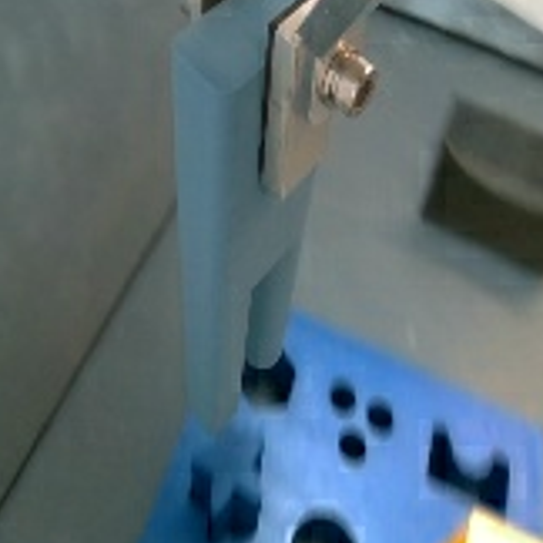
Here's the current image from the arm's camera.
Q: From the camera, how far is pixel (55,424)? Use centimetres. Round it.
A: 40 cm
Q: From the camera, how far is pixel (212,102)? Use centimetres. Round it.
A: 11 cm
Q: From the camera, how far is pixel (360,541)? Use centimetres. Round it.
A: 33 cm
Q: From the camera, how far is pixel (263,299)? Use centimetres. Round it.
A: 22 cm
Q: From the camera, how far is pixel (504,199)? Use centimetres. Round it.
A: 46 cm
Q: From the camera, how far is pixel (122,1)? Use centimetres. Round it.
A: 46 cm
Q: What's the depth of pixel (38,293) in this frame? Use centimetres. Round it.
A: 39 cm
